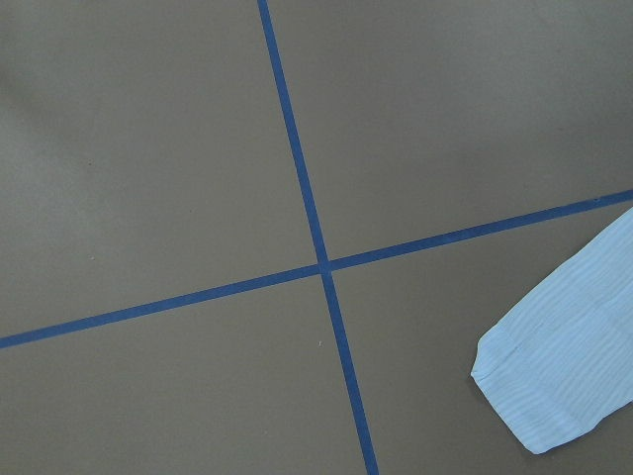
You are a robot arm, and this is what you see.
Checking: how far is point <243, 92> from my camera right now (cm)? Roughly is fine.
Somewhere near 48 centimetres.
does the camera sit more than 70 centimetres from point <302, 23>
No
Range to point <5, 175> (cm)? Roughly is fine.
I'd say 48 centimetres.
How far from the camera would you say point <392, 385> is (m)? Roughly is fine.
0.41 metres from the camera.
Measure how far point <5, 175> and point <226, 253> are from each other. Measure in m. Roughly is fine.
Roughly 0.25 metres in a straight line.
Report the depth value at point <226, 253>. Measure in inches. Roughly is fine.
Maybe 18 inches.
